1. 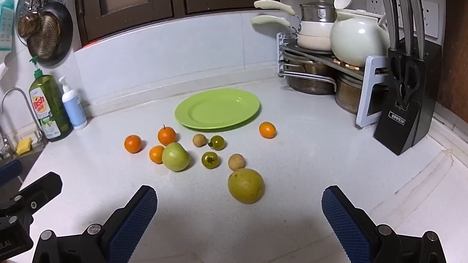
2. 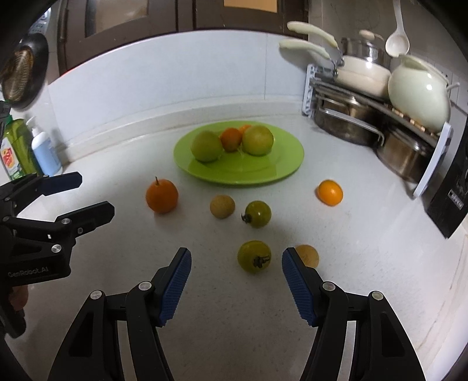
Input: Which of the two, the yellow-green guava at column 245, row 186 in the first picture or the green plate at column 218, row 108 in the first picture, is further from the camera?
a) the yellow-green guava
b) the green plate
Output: b) the green plate
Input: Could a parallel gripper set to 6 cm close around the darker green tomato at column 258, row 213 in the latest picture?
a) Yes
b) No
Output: a) Yes
